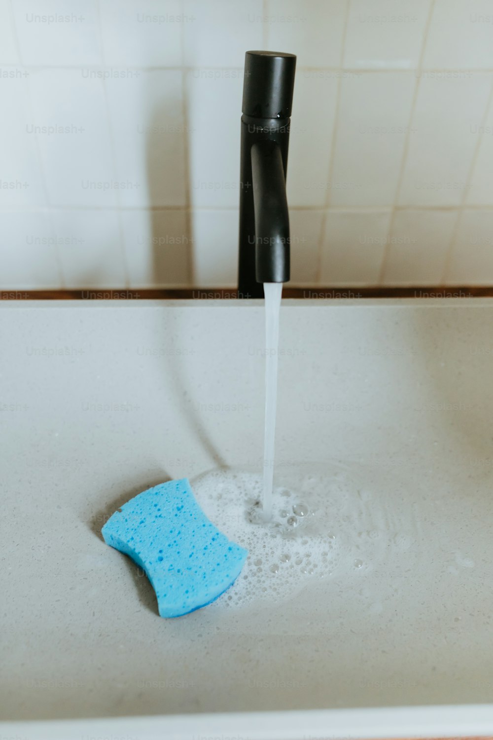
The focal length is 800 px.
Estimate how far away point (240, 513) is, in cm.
67.2
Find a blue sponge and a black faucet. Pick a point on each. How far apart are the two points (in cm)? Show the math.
Blue sponge: at (175, 547), depth ≈ 62.2 cm
Black faucet: at (264, 171), depth ≈ 61.8 cm
Offset in the image plane ≈ 30.0 cm
Depth offset = 62.2 - 61.8 = 0.4 cm
Total distance = sqrt(offset in the image plane^2 + depth offset^2) = sqrt(30.0^2 + 0.4^2) = 30.0 cm
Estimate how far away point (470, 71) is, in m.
0.759
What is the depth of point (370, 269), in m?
0.865
